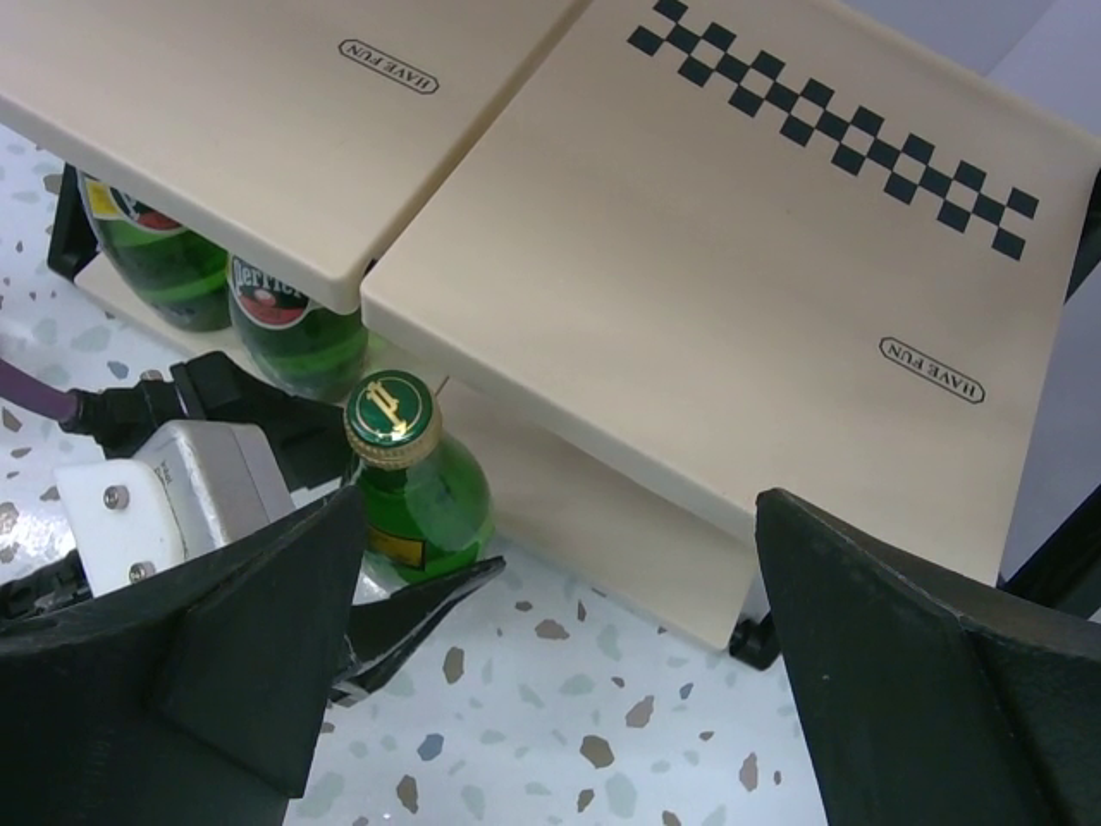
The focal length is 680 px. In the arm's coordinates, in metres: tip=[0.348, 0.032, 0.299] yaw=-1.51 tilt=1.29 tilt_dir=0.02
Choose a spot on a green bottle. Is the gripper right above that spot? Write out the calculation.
Green bottle: pixel (422, 482)
Going straight down, the gripper lands at: (494, 637)
Error right in the image ≈ -0.037 m
Error up in the image ≈ 0.034 m
Image right, in the arm's axes = (cos(yaw), sin(yaw)) = (cos(-1.51), sin(-1.51)) = (0.061, -0.998)
Image up, in the arm's axes = (-sin(yaw), cos(yaw)) = (0.998, 0.061)
Move = error right × image right + error up × image up = -0.037 × (0.061, -0.998) + 0.034 × (0.998, 0.061) = (0.032, 0.039) m
Goal = tip + move = (0.348, 0.032) + (0.032, 0.039) = (0.380, 0.071) m
Length of the move = √(0.032² + 0.039²) = 0.050 m
Lined up (within 0.02 m)? 0.050 ≥ 0.02, so no
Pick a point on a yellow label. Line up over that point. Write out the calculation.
Yellow label: pixel (406, 551)
Going straight down, the gripper lands at: (494, 637)
Error right in the image ≈ -0.043 m
Error up in the image ≈ 0.017 m
Image right, in the arm's axes = (cos(yaw), sin(yaw)) = (cos(-1.51), sin(-1.51)) = (0.061, -0.998)
Image up, in the arm's axes = (-sin(yaw), cos(yaw)) = (0.998, 0.061)
Move = error right × image right + error up × image up = -0.043 × (0.061, -0.998) + 0.017 × (0.998, 0.061) = (0.014, 0.044) m
Goal = tip + move = (0.348, 0.032) + (0.014, 0.044) = (0.362, 0.076) m
Length of the move = √(0.014² + 0.044²) = 0.046 m
Lined up before the move (within 0.02 m)? 0.046 ≥ 0.02, so no
